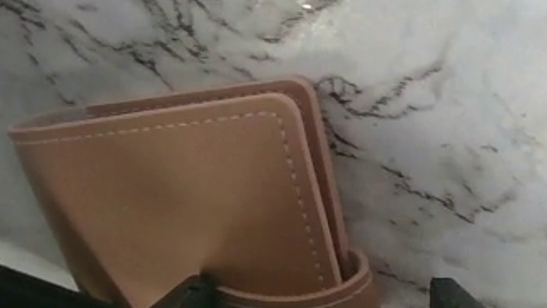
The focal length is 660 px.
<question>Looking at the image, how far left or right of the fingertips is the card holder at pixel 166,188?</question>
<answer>3.4 cm to the left</answer>
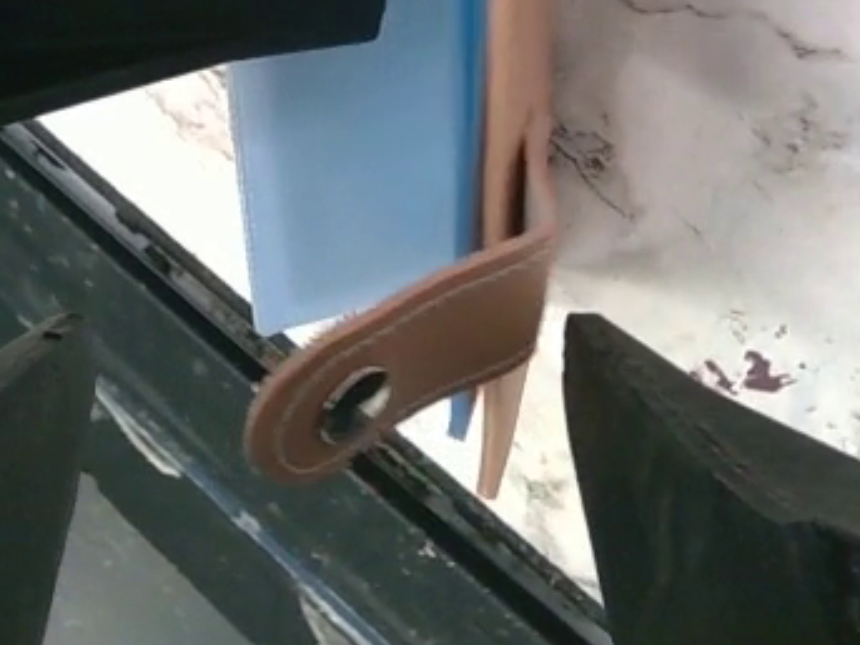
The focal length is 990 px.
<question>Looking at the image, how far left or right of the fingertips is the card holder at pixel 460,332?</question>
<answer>2.0 cm to the right</answer>
